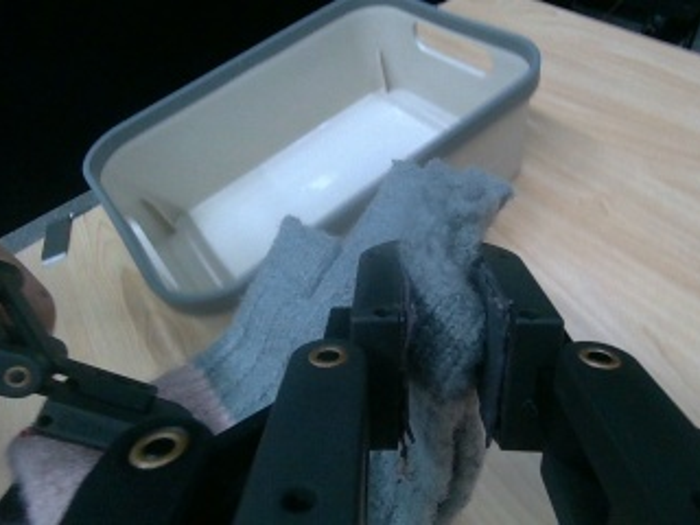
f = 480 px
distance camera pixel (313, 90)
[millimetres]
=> I'd say 408 millimetres.
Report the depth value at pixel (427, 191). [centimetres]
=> Depth: 10.4 centimetres.
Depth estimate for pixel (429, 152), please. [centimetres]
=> Maybe 25.3 centimetres.
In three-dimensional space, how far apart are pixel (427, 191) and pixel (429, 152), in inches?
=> They're about 6.2 inches apart.
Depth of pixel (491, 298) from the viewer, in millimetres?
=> Roughly 83 millimetres.
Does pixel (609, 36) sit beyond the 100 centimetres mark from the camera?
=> Nope
